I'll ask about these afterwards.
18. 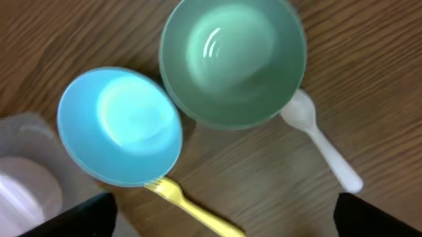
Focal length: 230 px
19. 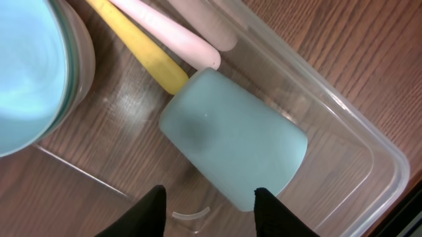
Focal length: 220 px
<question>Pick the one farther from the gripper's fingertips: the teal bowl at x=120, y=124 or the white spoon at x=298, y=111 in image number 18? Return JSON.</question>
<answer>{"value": "teal bowl"}</answer>
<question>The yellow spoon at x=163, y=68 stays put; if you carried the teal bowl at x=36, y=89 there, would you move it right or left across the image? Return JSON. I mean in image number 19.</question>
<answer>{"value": "right"}</answer>
